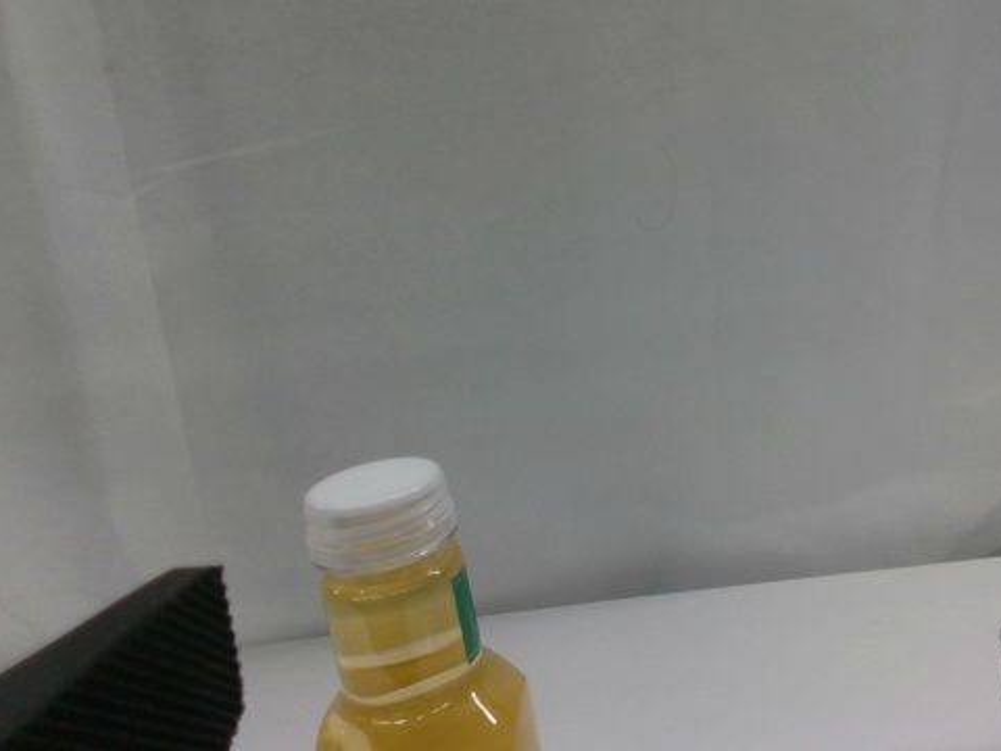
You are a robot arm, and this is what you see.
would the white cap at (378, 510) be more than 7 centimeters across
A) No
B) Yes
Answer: A
